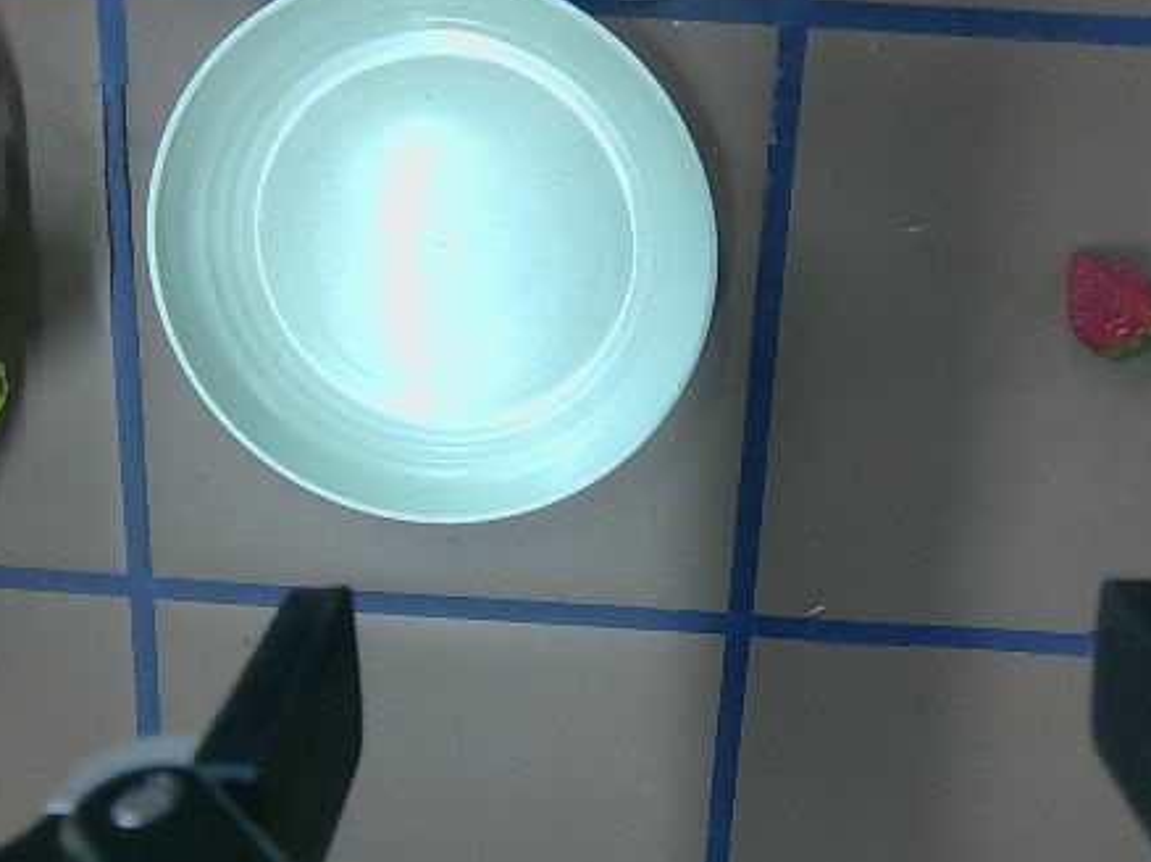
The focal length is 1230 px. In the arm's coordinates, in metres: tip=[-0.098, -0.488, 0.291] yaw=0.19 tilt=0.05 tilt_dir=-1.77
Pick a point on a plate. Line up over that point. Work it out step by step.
Plate: at (432, 211)
Going straight down, the gripper lands at: (700, 230)
Offset right in the picture ≈ -0.095 m
Offset up in the picture ≈ 0.005 m
Picture right, in the arm's axes = (cos(yaw), sin(yaw)) = (cos(0.19), sin(0.19)) = (0.982, 0.189)
Picture up, in the arm's axes = (-sin(yaw), cos(yaw)) = (-0.189, 0.982)
Move = offset right × picture right + offset up × picture up = -0.095 × (0.982, 0.189) + 0.005 × (-0.189, 0.982) = (-0.094, -0.013) m
Target = tip + move = (-0.098, -0.488) + (-0.094, -0.013) = (-0.192, -0.501) m
Length of the move = √((-0.094)² + (-0.013)²) = 0.095 m
Already lined up (within 0.02 m)? 0.095 ≥ 0.02, so no
